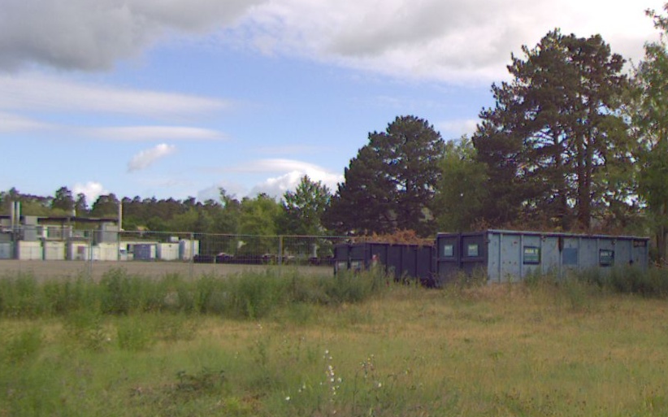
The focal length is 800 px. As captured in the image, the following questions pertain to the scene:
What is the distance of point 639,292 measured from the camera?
20038mm

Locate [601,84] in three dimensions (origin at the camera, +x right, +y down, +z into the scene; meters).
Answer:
(21.47, -9.56, 62.46)

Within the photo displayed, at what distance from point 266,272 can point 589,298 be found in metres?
7.22

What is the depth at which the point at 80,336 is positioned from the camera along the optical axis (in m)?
10.5

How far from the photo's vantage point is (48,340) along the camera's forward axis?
11.8 meters

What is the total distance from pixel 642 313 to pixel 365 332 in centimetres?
648

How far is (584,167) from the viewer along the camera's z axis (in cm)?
6669

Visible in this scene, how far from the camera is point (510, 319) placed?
595 inches

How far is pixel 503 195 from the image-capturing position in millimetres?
57761

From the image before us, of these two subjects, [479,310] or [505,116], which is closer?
[479,310]

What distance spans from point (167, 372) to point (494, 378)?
366 cm

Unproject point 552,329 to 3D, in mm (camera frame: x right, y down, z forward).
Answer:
(3794, 2023, 13507)

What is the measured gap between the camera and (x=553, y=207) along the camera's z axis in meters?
63.1

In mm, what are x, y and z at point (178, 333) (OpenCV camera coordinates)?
(-2441, 1918, 13024)

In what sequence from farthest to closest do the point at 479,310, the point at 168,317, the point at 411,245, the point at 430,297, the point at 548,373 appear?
the point at 411,245 → the point at 430,297 → the point at 479,310 → the point at 168,317 → the point at 548,373

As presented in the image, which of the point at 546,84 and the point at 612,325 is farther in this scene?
the point at 546,84

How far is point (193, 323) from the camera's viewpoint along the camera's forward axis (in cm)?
1359

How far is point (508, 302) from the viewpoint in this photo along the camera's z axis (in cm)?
1736

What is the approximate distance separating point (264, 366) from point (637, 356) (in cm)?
504

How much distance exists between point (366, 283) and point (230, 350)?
825 cm

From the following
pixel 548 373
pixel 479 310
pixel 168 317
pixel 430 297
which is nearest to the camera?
pixel 548 373

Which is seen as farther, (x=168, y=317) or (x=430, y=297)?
(x=430, y=297)

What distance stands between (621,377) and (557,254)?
14.4 meters
